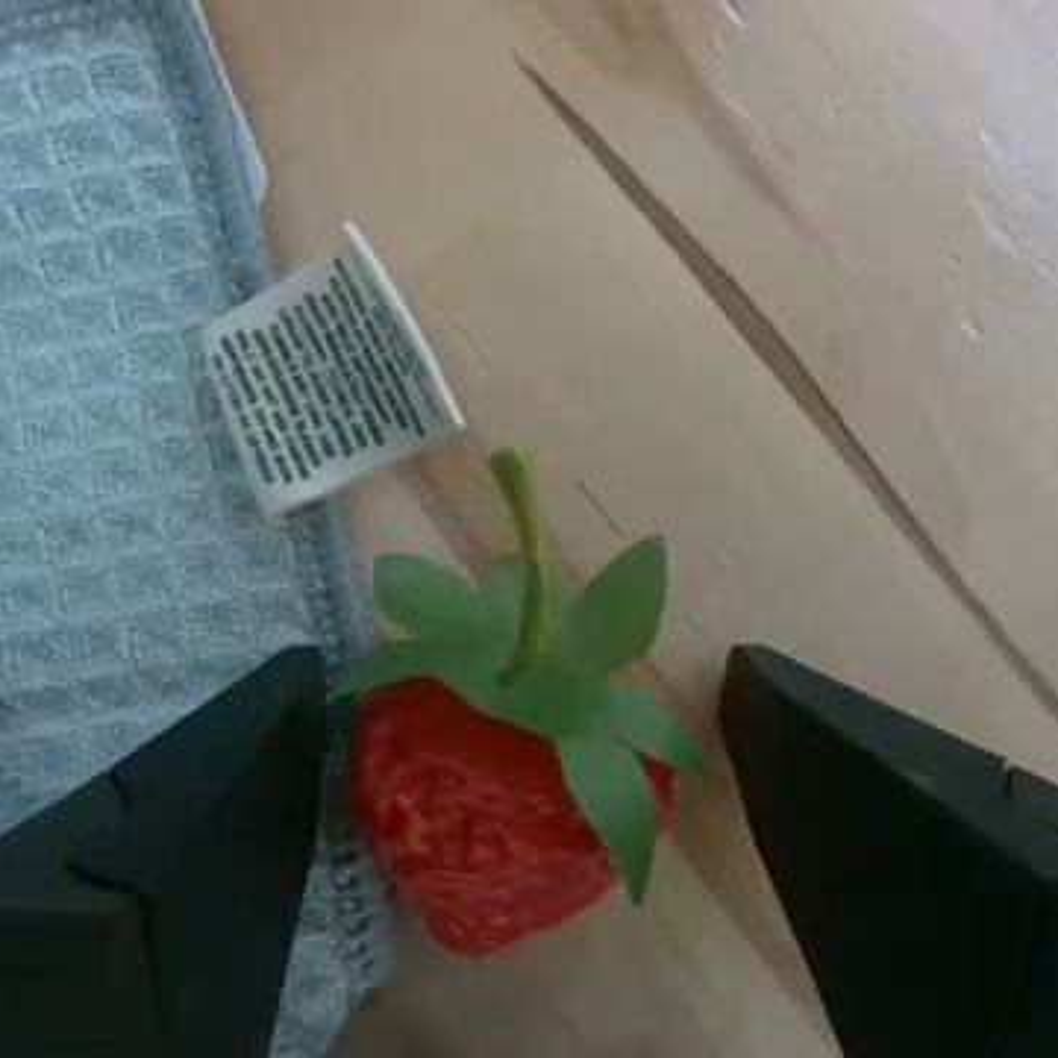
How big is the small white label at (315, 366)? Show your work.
Real size: about 2.4 cm
Edges: (276, 285), (366, 470)
Size in the image = sqrt((366 - 276)^2 + (470 - 285)^2) = 206 px
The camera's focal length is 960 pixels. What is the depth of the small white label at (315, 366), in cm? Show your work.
Distance = focal length * real size / size in the image = 960 * 2.4 / 206 = 11.2 cm
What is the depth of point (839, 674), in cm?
10.8
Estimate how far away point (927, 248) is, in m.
0.113
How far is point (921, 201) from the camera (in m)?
0.113
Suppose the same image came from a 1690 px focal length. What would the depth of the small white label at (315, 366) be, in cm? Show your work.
Distance = focal length * real size / size in the image = 1690 * 2.4 / 206 = 19.7 cm
